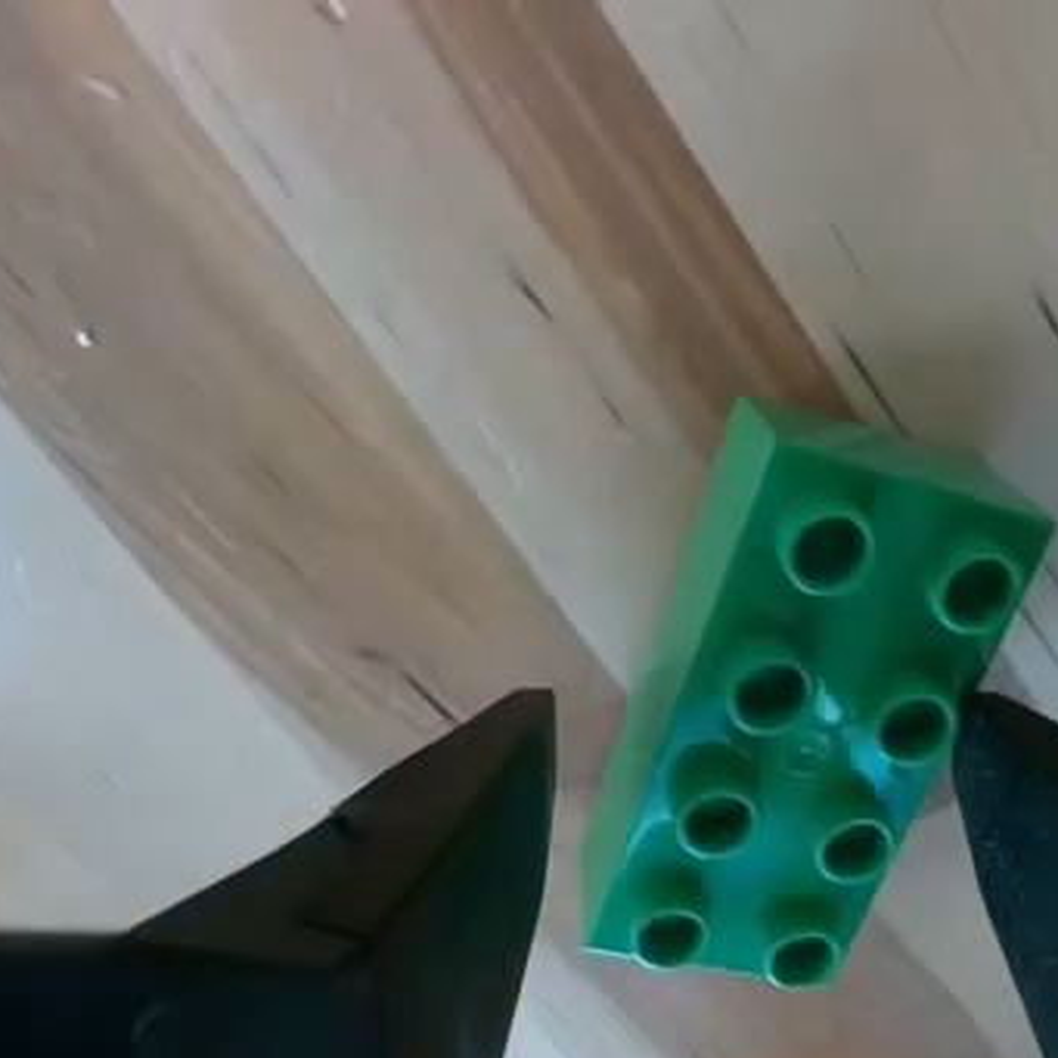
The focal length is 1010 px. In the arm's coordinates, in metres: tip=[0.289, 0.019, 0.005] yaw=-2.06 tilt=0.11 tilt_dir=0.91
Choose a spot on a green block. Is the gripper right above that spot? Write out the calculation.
Green block: at (867, 544)
Where the gripper would land: (776, 742)
Offset right in the image ≈ 0.008 m
Offset up in the image ≈ 0.023 m
Image right, in the arm's axes = (cos(yaw), sin(yaw)) = (cos(-2.06), sin(-2.06)) = (-0.470, -0.883)
Image up, in the arm's axes = (-sin(yaw), cos(yaw)) = (0.883, -0.470)
Move = offset right × image right + offset up × image up = 0.008 × (-0.470, -0.883) + 0.023 × (0.883, -0.470) = (0.017, -0.018) m
Goal = tip + move = (0.289, 0.019) + (0.017, -0.018) = (0.306, 0.001) m
Distance to move = √(0.017² + (-0.018)²) = 0.025 m
Lined up (within 0.02 m)? 0.025 ≥ 0.02, so no
